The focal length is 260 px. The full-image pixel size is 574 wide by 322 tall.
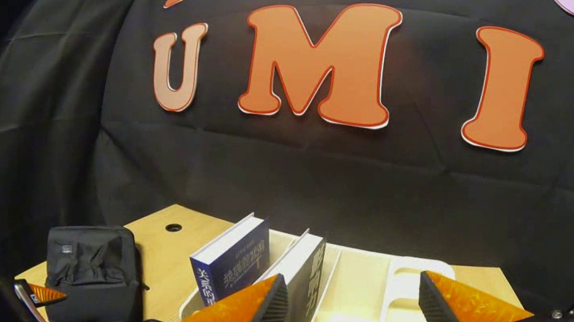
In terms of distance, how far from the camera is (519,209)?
1.301 feet

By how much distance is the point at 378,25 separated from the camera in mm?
433

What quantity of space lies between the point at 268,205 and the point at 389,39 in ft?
1.821

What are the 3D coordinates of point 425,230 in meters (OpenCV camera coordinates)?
(0.324, 0.189, 0.527)

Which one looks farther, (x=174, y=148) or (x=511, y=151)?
(x=174, y=148)

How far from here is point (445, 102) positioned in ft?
1.384

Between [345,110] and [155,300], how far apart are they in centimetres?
61.4

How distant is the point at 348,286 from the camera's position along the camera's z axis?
396mm

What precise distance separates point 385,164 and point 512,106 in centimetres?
31.7

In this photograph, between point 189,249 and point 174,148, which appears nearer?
point 189,249

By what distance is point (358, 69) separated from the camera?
479mm

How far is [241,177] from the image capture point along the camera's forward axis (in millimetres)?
715

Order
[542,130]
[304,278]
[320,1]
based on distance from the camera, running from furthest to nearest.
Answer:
[320,1] → [542,130] → [304,278]

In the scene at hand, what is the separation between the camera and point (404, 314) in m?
0.246

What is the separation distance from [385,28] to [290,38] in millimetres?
210

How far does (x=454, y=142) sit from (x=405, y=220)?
24.1 cm

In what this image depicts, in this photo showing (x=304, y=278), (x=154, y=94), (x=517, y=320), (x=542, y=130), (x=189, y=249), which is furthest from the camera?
(x=154, y=94)

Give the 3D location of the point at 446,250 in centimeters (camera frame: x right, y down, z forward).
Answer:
(39.2, 25.8, 51.7)

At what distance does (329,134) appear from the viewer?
1.820 ft

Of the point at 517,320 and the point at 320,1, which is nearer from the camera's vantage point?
the point at 517,320

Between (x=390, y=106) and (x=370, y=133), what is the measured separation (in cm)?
7.5

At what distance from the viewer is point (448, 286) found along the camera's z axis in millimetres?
101

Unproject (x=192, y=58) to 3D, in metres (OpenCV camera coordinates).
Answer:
(-0.295, -0.339, 0.670)
